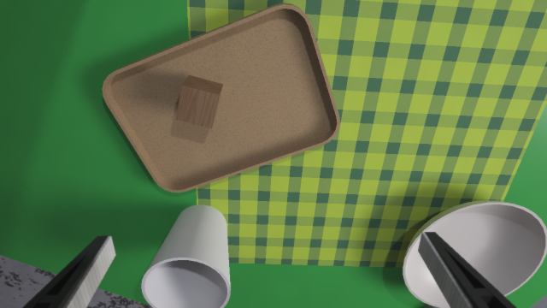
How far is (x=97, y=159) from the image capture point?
0.384 meters

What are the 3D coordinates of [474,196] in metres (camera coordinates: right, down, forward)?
(0.239, 0.050, 0.419)

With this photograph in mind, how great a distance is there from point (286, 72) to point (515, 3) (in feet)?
0.709

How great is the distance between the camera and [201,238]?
0.354 metres

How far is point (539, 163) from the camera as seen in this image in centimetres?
40.1

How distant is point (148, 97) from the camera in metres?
0.350

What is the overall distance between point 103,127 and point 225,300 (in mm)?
216

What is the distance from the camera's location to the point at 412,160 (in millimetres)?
394

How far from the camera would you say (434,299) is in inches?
17.89

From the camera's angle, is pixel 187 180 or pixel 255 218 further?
pixel 255 218

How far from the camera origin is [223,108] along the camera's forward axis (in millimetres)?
357

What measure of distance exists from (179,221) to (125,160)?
0.291 ft

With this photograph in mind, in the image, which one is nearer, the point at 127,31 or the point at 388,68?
the point at 127,31

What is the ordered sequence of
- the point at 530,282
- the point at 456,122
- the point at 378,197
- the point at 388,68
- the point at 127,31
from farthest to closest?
1. the point at 530,282
2. the point at 378,197
3. the point at 456,122
4. the point at 388,68
5. the point at 127,31

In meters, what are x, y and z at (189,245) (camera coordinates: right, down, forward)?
(-0.080, 0.088, 0.340)

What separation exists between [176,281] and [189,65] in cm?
23.0

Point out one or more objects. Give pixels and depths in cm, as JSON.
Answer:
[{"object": "cup", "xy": [189, 277], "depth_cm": 39.7}, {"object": "tray", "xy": [253, 104], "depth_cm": 35.6}, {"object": "cube", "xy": [199, 101], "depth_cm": 31.8}, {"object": "bowl", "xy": [484, 244], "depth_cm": 45.0}]

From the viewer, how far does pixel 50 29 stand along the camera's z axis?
32.1cm
